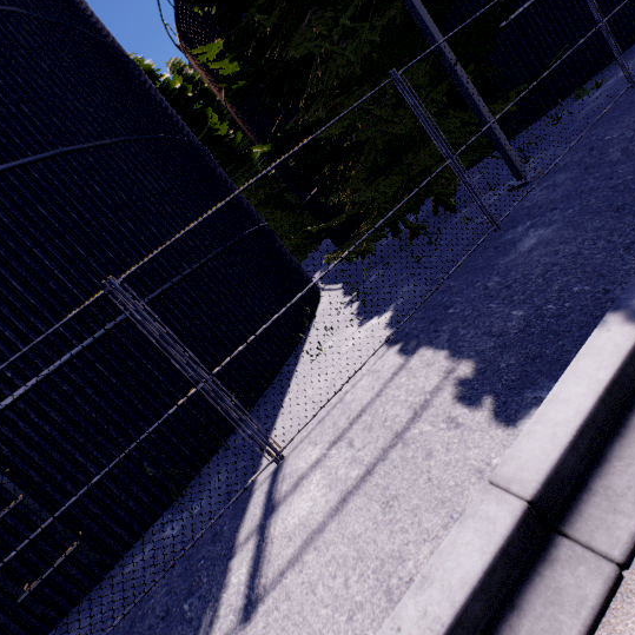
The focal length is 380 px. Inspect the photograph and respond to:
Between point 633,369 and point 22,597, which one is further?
point 22,597

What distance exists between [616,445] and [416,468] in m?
1.72

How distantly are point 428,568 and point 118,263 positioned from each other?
6.88 m

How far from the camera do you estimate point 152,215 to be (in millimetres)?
7875

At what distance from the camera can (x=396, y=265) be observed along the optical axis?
917cm

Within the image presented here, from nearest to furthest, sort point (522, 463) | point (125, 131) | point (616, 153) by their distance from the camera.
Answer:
1. point (522, 463)
2. point (616, 153)
3. point (125, 131)

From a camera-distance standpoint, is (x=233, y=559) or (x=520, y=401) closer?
(x=520, y=401)

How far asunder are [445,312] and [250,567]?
3907mm

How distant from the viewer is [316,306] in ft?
37.1

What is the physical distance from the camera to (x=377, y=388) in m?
4.99

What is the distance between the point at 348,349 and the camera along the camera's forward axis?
6798 millimetres

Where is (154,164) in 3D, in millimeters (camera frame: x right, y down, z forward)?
(-3715, -3518, 8562)

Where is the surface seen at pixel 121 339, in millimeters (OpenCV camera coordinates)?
(-3422, 382, 6668)

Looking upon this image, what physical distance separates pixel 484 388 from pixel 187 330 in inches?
220

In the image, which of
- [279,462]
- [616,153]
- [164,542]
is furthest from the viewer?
[616,153]

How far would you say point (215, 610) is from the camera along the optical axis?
150 inches

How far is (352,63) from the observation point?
8.89 meters

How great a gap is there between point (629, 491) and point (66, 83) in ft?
34.9

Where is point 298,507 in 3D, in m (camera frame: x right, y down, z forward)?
(-0.20, 2.07, 4.21)

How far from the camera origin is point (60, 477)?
5.90 meters

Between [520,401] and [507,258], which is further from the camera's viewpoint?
[507,258]

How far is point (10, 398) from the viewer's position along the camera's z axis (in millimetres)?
5709

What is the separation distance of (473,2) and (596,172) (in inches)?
340
